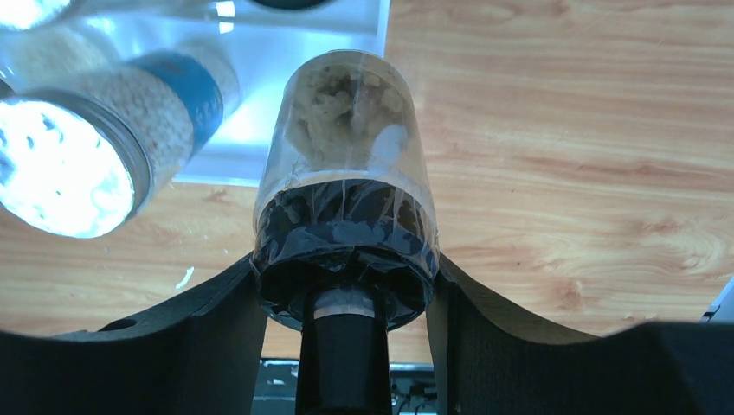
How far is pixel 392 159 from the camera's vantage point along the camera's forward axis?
11.6cm

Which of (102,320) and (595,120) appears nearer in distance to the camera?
(595,120)

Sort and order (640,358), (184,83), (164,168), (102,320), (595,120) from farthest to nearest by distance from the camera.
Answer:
(102,320), (595,120), (184,83), (164,168), (640,358)

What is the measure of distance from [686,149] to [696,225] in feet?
0.283

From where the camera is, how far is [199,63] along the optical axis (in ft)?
0.708

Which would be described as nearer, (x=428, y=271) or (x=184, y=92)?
(x=428, y=271)

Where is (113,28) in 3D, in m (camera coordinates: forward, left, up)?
(0.247, 0.167, 0.119)

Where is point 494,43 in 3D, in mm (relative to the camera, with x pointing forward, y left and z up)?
(259, -92, 114)

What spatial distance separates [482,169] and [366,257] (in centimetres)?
23.7

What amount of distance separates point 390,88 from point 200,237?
255mm

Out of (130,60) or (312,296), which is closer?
(312,296)

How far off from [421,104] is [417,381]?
0.330 m

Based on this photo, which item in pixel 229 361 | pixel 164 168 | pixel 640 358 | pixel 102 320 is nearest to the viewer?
pixel 640 358

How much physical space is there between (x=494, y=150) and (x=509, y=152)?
0.50 inches

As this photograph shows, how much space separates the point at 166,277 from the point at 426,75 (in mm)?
300

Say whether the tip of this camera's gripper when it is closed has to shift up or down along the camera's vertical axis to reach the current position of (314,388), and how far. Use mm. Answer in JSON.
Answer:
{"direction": "down", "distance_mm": 23}

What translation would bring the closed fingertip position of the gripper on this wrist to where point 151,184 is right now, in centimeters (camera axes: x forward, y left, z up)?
(0.5, 8.3, 2.8)

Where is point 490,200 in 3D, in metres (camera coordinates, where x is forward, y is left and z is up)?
(0.323, -0.110, 0.005)

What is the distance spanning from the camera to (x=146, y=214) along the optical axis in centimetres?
32.1

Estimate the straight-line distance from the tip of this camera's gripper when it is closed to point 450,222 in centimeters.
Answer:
20.2

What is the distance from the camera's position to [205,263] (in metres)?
0.349

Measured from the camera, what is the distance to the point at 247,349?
0.104 meters

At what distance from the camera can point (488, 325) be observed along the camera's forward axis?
71 mm

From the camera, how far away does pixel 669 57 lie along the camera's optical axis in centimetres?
26.7

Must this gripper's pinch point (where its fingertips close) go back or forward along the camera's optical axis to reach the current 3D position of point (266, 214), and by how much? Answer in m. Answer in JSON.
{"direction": "back", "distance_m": 0.038}

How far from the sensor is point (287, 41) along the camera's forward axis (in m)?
0.253

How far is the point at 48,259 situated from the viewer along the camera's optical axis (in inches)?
13.50
